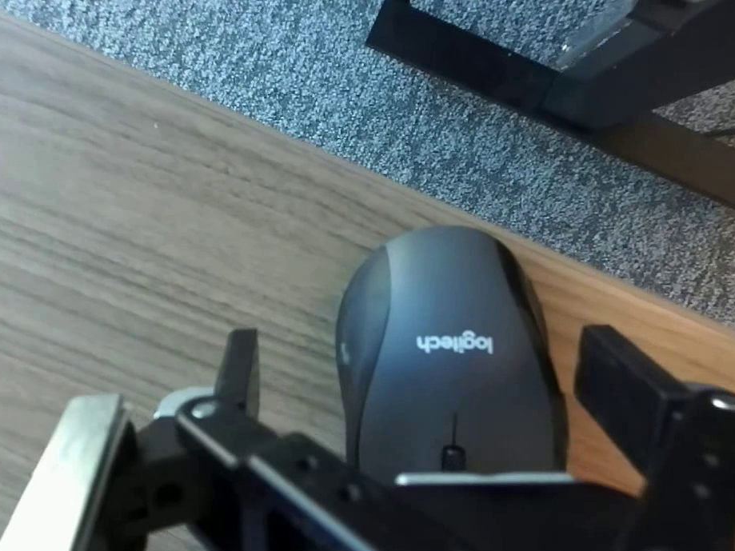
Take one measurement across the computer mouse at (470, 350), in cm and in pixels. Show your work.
True span ≈ 6.4 cm
Opposite edges: (337, 361), (547, 344)
Span in the image = √((547 − 337)² + (361 − 344)²) = 211 px
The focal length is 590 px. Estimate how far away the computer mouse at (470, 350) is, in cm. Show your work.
Depth = focal length × true span / span in the image = 590 × 6.4 / 211 = 17.9 cm
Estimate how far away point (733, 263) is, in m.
0.88
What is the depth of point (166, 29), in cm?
91.3
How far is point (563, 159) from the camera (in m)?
0.89
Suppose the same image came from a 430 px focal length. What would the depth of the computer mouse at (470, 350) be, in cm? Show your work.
Depth = focal length × true span / span in the image = 430 × 6.4 / 211 = 13.0 cm
